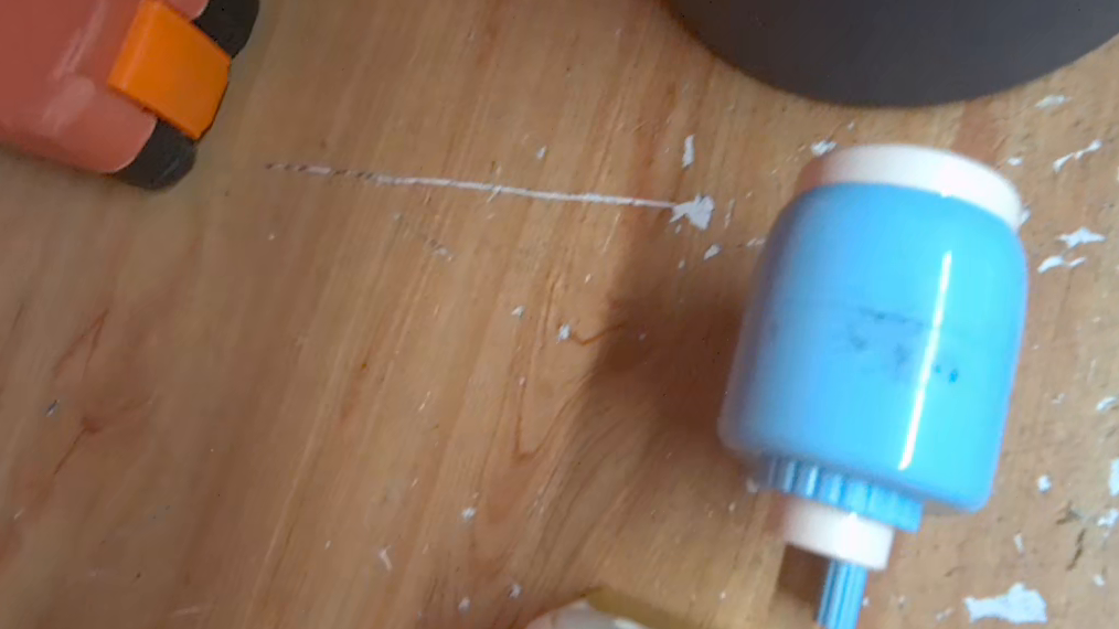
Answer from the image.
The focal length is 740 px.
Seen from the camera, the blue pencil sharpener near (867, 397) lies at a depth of 14 centimeters.
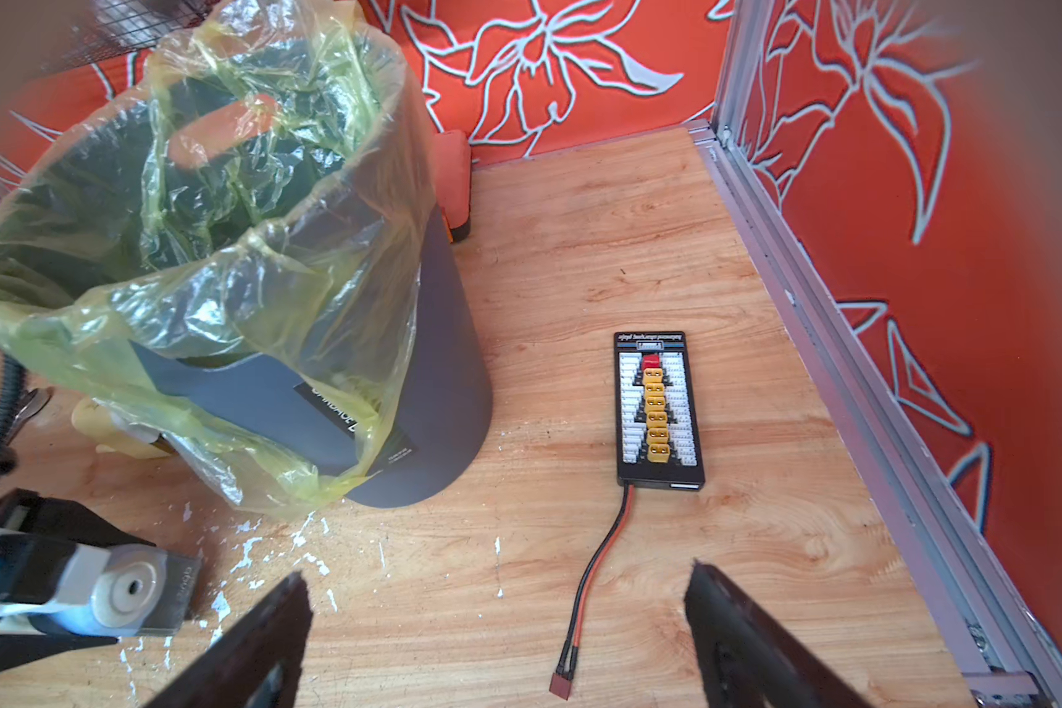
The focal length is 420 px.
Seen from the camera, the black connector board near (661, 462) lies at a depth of 35 centimeters.
